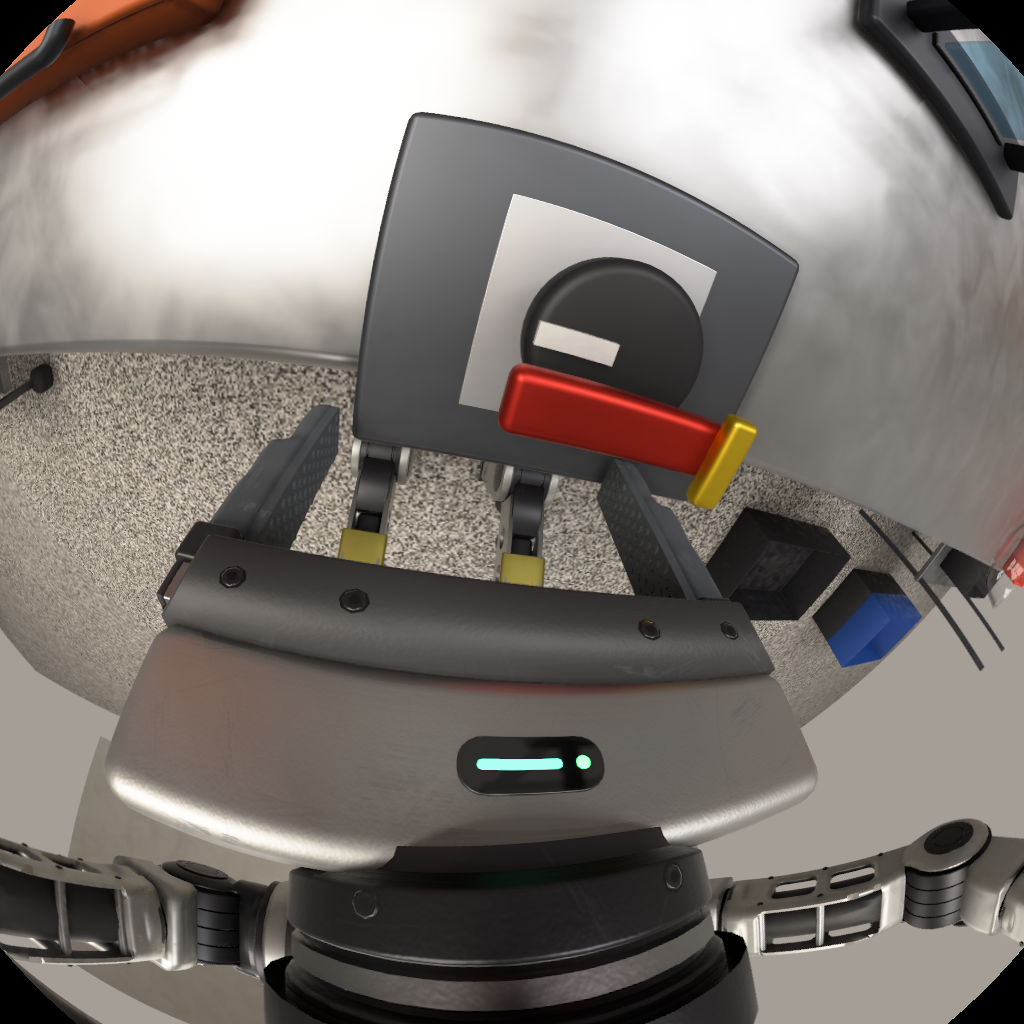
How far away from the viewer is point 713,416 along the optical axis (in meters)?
0.148

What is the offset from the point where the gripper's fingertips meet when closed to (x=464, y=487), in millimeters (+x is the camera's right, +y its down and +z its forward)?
(-129, -51, 1053)

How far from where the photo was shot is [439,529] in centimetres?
129.4

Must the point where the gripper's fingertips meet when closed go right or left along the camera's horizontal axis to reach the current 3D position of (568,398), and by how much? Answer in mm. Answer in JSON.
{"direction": "right", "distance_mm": 25}

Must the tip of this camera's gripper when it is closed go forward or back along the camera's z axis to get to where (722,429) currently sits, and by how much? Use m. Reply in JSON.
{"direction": "back", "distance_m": 0.063}

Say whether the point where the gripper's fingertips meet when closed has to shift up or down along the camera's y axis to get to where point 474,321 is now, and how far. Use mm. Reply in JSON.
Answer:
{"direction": "up", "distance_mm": 39}

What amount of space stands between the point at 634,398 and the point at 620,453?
0.045ft

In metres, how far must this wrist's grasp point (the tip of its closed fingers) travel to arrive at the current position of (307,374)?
1.009

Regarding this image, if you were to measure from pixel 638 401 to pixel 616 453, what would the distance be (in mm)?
14

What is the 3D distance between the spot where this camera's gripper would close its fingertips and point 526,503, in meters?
0.482

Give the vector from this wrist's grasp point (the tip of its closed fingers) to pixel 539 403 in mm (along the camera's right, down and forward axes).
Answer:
(19, -1, -67)

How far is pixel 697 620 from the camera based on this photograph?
0.073 meters

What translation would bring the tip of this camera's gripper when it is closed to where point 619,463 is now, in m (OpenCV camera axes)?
(0.055, 0.003, 0.003)

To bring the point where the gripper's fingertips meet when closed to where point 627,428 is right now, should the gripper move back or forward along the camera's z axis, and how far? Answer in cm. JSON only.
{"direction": "back", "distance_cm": 6.2}

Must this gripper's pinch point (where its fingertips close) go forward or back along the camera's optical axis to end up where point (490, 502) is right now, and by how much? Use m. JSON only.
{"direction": "forward", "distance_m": 1.095}

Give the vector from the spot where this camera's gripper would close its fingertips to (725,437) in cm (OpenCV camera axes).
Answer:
(6.4, 0.4, -6.4)

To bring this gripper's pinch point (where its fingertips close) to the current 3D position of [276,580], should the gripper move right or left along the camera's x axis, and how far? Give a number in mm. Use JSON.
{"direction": "left", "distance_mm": 23}

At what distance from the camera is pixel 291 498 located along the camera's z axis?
0.095 metres

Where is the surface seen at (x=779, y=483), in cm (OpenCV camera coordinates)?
(100.9, -10.7, 129.7)

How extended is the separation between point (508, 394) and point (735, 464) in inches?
2.29
